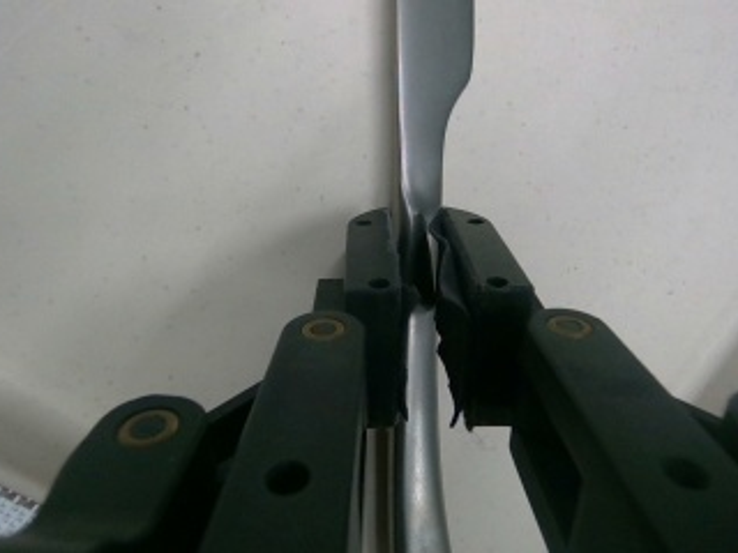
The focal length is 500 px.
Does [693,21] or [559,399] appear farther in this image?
[693,21]

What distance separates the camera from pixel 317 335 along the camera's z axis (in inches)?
2.83

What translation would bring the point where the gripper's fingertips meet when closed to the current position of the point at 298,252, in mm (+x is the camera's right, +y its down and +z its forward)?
(-22, -1, 1)

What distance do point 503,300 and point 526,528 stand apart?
0.10 metres

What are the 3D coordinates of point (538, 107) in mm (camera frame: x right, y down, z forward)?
(41, -41, 121)

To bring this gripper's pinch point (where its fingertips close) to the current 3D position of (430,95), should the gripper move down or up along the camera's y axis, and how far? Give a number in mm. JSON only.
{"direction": "up", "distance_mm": 35}

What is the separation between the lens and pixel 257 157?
0.10 meters

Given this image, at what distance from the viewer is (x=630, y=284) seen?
0.454ft

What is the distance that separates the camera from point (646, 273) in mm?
140

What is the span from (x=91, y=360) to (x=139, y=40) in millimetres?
62

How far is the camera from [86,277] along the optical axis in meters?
0.10

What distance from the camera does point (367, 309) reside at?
7.7 cm

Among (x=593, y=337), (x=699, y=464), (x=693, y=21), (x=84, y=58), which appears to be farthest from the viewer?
(x=693, y=21)

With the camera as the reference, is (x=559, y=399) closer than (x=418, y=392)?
Yes

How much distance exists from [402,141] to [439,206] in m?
0.02

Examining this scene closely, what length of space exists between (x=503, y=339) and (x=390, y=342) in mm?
17

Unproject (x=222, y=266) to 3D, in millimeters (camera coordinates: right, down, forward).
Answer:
(-30, -2, 104)

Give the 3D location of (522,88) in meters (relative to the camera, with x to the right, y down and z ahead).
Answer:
(0.037, -0.045, 0.119)

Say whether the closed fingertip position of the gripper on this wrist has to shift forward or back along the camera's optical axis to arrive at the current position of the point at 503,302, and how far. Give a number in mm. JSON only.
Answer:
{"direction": "back", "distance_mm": 33}

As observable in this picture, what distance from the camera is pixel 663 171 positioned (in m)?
0.14

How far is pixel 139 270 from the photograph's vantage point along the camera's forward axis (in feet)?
0.33

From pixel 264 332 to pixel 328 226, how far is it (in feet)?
0.09

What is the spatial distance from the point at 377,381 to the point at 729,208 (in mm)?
130

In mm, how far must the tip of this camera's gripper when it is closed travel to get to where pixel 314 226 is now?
20

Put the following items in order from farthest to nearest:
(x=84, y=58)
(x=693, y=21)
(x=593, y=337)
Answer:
(x=693, y=21) > (x=84, y=58) > (x=593, y=337)

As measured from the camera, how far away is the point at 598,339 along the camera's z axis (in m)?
0.07
